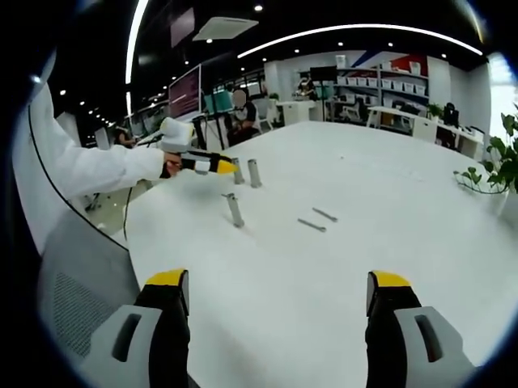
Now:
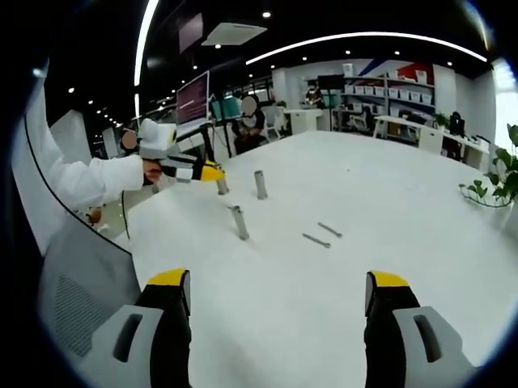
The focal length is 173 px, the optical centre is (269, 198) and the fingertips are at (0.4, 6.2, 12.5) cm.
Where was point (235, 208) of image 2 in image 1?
[229, 196]
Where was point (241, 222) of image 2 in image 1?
[236, 210]
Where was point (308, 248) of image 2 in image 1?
[303, 233]
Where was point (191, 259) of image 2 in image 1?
[187, 249]
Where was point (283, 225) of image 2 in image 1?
[278, 212]
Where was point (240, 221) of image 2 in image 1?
[235, 209]
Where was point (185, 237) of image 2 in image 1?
[181, 227]
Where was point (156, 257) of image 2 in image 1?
[153, 251]
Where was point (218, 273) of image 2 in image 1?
[214, 262]
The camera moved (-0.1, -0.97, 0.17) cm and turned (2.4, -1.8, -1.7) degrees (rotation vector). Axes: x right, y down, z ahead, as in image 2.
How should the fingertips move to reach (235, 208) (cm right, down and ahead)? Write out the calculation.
In image 1: (229, 196)
Lens distortion: small
With the camera's turn undone = (229, 196) rotated by (-2.4, 1.8, 1.7) degrees = (235, 202)
Shift in y = 202 - 208 = -6 px, too small to triangulate
Estimated depth ≈ 26.4 cm
Right of the camera = (x - centre x) * depth / focal length = (235 - 269) * 26.4 / 173 = -5.2 cm
Down from the camera = (y - centre y) * depth / focal length = (208 - 198) * 26.4 / 173 = 1.5 cm
Offset = (right, down, depth) - fingertips = (-5.2, 1.5, 26.4) - (0.4, 6.2, 12.5) = (-5.6, -4.7, 13.9) cm
If I closed now, would that point be between the fingertips? no
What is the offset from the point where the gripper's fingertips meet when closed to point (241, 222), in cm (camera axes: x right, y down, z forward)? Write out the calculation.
In image 1: (236, 210)
Lens distortion: small
With the camera's turn undone = (236, 210) rotated by (-2.4, 1.8, 1.7) degrees = (241, 216)
Shift in y = 216 - 222 = -6 px, too small to triangulate
Estimated depth ≈ 27.7 cm
Right of the camera = (x - centre x) * depth / focal length = (241 - 269) * 27.7 / 173 = -4.5 cm
Down from the camera = (y - centre y) * depth / focal length = (222 - 198) * 27.7 / 173 = 3.8 cm
Offset = (right, down, depth) - fingertips = (-4.5, 3.8, 27.7) - (0.4, 6.2, 12.5) = (-4.9, -2.4, 15.2) cm
If I closed now, would that point be between the fingertips? no
